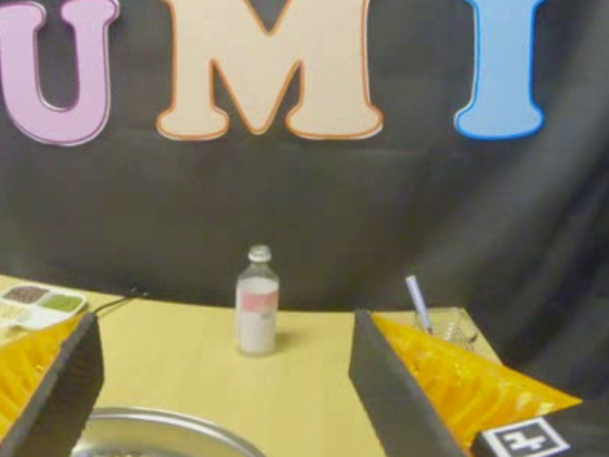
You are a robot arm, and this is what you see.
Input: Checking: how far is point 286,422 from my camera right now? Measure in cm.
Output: 58.2 centimeters.
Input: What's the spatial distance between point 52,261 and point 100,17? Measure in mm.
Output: 538 millimeters.
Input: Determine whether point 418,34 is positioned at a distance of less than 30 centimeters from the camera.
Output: No.
